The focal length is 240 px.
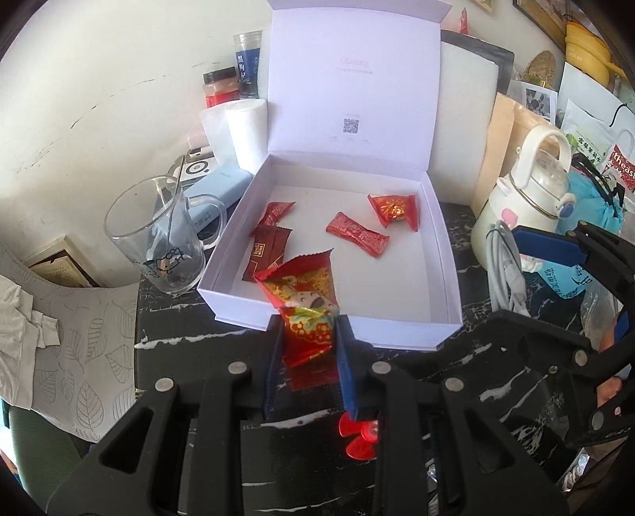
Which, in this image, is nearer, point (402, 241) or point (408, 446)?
point (408, 446)

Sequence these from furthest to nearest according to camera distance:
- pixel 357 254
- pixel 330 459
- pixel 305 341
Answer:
pixel 357 254 > pixel 330 459 > pixel 305 341

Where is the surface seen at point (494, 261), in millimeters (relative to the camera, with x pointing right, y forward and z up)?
(81, 84, -3)

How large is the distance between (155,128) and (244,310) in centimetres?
44.1

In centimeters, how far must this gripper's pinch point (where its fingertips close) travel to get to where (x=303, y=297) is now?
2.1

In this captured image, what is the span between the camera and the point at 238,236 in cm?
25.4

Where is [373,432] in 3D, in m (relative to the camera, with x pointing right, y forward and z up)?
(0.047, 0.141, -0.131)

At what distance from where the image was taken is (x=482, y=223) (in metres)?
0.240

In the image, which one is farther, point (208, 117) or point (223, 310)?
point (208, 117)

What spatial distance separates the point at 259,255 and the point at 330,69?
246 mm

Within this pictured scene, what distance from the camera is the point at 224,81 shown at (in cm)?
31.5

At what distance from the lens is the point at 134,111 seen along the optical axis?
330 mm

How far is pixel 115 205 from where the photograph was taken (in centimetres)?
18.2

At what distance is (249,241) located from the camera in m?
0.281

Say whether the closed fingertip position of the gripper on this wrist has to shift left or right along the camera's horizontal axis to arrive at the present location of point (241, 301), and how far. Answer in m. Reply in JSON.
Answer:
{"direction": "left", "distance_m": 0.052}

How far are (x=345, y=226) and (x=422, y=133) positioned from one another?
0.163 m

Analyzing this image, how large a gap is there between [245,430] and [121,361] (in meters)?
0.508

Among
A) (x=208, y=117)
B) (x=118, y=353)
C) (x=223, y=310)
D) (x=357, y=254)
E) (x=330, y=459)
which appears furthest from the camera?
(x=118, y=353)

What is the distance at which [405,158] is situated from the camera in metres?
0.287

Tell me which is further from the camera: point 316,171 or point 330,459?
point 316,171

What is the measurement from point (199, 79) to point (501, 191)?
1.673ft

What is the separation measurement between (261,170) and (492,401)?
382mm

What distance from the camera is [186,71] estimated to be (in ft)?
1.030

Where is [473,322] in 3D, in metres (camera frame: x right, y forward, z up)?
(0.180, 0.216, -0.075)

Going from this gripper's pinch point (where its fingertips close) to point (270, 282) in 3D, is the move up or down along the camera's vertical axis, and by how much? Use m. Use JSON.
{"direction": "up", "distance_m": 0.021}

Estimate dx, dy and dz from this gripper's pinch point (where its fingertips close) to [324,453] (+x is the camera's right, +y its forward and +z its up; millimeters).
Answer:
(12, 20, -128)

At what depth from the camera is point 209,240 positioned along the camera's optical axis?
257mm
